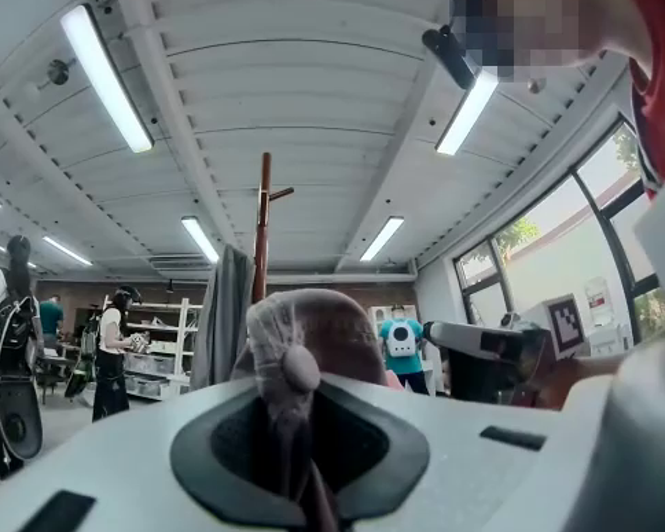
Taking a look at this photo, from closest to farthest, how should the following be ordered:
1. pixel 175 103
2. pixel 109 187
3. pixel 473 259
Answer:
1. pixel 175 103
2. pixel 109 187
3. pixel 473 259

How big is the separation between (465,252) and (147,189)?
5.222 metres

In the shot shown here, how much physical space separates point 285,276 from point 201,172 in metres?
2.603

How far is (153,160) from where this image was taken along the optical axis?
4.981 ft

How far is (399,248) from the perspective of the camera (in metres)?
4.143

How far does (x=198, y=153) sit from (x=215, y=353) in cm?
204.8

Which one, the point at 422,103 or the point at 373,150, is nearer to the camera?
the point at 422,103

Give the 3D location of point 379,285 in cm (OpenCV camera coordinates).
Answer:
(106.6, 42.5, 466.2)

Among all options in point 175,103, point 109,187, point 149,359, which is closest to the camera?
point 175,103

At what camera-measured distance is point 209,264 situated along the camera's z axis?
346.0 centimetres

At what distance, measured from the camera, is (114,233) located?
2154 millimetres

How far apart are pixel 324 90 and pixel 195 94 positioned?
1011 millimetres

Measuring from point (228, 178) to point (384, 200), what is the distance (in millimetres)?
1857

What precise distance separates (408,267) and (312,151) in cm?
364.9

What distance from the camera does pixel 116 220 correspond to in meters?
2.103

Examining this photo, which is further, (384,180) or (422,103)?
(384,180)

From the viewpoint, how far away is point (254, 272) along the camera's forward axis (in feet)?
1.531

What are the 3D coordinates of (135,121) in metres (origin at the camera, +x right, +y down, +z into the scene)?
(-1.301, -1.045, 0.872)

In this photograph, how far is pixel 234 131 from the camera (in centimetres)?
153.2

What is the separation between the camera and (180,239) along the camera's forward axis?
9.556ft

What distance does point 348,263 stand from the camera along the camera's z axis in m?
4.385

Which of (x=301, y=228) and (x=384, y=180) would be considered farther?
(x=301, y=228)

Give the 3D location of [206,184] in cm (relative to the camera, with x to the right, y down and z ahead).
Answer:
(-132.5, -90.3, 190.3)
